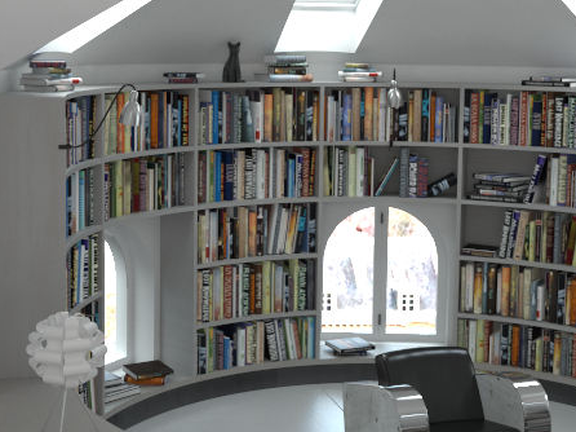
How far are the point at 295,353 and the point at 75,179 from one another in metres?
2.36

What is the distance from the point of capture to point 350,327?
111 feet

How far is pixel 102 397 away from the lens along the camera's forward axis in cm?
663

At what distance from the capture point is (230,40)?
7373 millimetres

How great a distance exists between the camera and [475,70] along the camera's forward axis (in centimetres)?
789

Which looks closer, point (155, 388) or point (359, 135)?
point (155, 388)

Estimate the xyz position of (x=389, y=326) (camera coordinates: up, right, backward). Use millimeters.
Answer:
(-3262, 3000, -34340)

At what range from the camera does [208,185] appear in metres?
7.39

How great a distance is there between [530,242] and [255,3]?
2.40 m

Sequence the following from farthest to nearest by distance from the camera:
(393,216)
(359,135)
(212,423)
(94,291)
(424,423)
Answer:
(393,216)
(359,135)
(212,423)
(94,291)
(424,423)

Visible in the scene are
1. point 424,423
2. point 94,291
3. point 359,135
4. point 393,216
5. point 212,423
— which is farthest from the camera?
point 393,216

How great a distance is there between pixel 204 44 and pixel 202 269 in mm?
1448

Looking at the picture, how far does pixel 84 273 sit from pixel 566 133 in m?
3.22

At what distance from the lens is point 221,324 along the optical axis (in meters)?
7.51

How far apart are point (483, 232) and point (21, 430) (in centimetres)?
409

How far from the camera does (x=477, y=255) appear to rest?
775 centimetres

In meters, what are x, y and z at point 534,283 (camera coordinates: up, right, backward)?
(-0.44, 1.61, -7.61)

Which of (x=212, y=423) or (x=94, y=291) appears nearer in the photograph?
(x=94, y=291)

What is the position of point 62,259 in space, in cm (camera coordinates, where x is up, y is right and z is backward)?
(-21, -109, -555)

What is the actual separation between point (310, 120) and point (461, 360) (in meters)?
2.15

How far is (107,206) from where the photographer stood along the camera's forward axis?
21.7 ft

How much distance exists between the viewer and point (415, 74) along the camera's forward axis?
7968mm

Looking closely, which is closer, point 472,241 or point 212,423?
point 212,423
